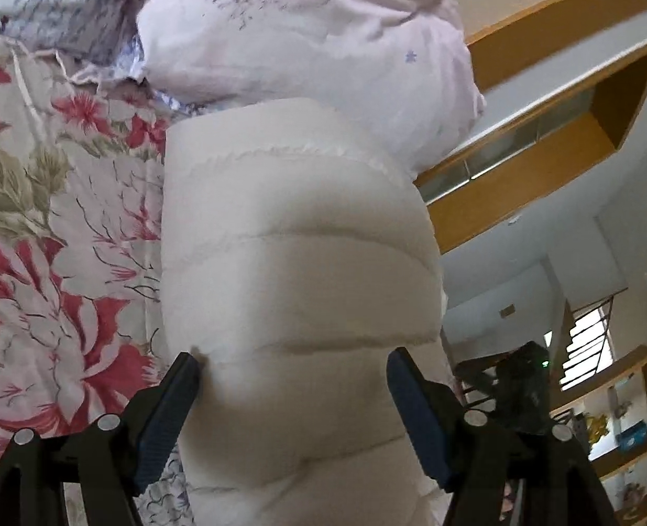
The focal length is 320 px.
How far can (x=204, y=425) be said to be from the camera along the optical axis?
0.10 meters

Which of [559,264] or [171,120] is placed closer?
[171,120]

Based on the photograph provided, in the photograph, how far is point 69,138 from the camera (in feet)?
0.46

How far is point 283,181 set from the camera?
0.14 metres

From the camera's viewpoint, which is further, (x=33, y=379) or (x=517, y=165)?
(x=517, y=165)

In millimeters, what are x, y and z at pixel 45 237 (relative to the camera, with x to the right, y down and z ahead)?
(-132, -13, 112)

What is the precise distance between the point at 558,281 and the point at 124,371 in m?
4.25

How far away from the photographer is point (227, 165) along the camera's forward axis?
0.14m

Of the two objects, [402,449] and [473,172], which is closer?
[402,449]

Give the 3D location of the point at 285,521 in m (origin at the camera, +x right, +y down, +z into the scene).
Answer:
(-0.011, 0.088, 0.084)

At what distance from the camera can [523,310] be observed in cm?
349.5

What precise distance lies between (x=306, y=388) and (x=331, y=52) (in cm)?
28.1

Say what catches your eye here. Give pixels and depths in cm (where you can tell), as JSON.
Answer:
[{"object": "floral bedspread", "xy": [8, 256]}, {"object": "cream quilted puffer jacket", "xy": [296, 288], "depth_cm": 12.0}, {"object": "pink floral pillow", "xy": [307, 20], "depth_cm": 22.1}]

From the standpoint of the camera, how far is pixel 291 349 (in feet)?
0.36

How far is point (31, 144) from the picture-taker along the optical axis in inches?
4.53

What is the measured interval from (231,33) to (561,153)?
183.6 centimetres

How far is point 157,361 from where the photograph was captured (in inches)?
5.51

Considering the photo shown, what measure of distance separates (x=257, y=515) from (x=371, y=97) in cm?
35.8
